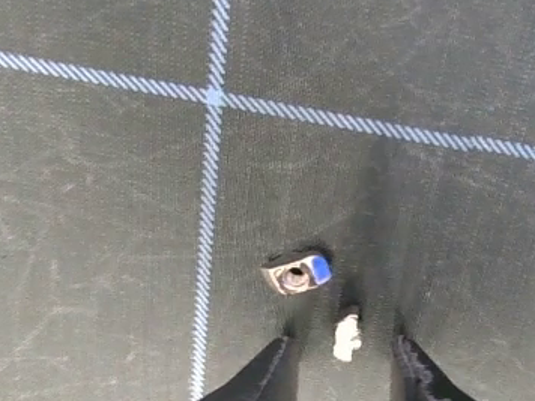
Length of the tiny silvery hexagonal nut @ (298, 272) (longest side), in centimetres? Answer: The maximum extent of the tiny silvery hexagonal nut @ (298, 272) is roughly 1.5 centimeters.
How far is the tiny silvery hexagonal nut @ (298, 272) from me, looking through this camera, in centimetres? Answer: The depth at the tiny silvery hexagonal nut @ (298, 272) is 13.8 centimeters.
